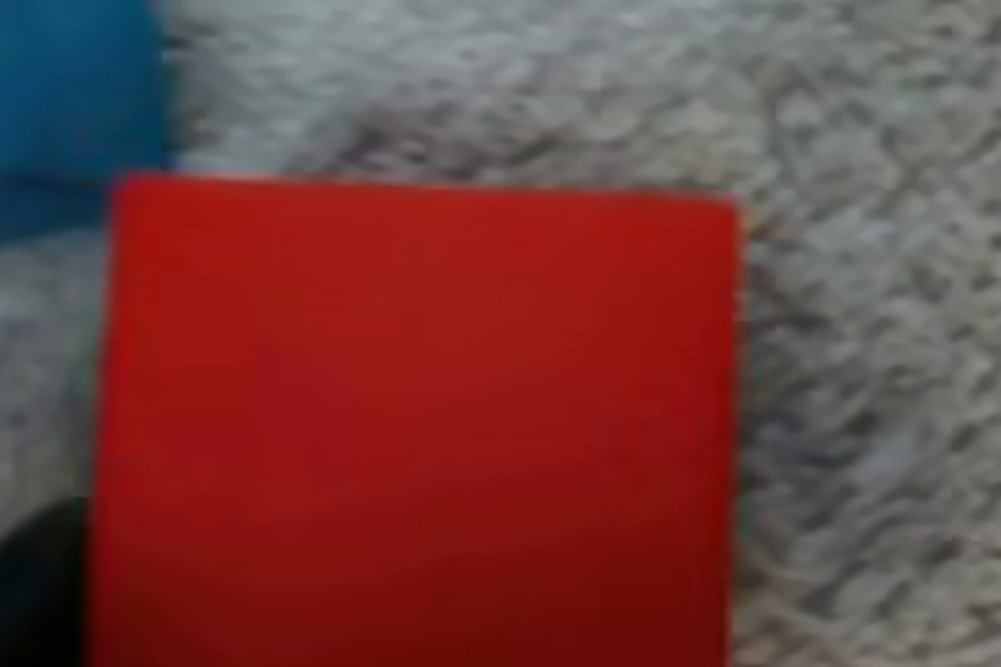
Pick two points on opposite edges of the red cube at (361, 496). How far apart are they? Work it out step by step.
True size ~ 3.7 cm
Endpoints: (96, 489), (729, 507)
Size in pixels = sqrt((729 - 96)**2 + (507 - 489)**2) = 633 px
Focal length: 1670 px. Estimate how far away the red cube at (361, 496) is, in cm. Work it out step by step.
Distance = focal length * true size / size in pixels = 1670 * 3.7 / 633 = 9.8 cm
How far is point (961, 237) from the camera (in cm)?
13.9
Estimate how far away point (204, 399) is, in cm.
9.6
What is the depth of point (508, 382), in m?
0.101
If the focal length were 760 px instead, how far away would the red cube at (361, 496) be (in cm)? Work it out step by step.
Distance = focal length * true size / size in pixels = 760 * 3.7 / 633 = 4.4 cm
